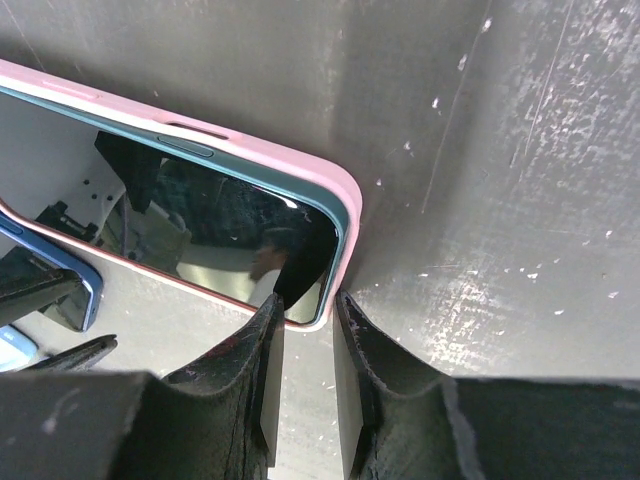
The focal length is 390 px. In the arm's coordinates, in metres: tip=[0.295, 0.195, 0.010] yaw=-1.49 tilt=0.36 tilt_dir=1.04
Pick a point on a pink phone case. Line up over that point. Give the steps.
Pink phone case: pixel (352, 223)
Spot straight below the gripper: (310, 296)
Error right in the picture: about 0.016 m
Error up in the picture: about 0.043 m
Picture right, in the arm's axes = (cos(yaw), sin(yaw)) = (cos(-1.49), sin(-1.49)) = (0.081, -0.997)
Picture up, in the arm's axes = (-sin(yaw), cos(yaw)) = (0.997, 0.081)
Move = error right * picture right + error up * picture up = 0.016 * (0.081, -0.997) + 0.043 * (0.997, 0.081) = (0.044, -0.012) m
Target = tip + move = (0.295, 0.195) + (0.044, -0.012) = (0.339, 0.183) m
Distance to move = sqrt(0.044^2 + (-0.012)^2) = 0.046 m
Lined up to begin with (within 0.02 m)? 0.046 >= 0.02, so no
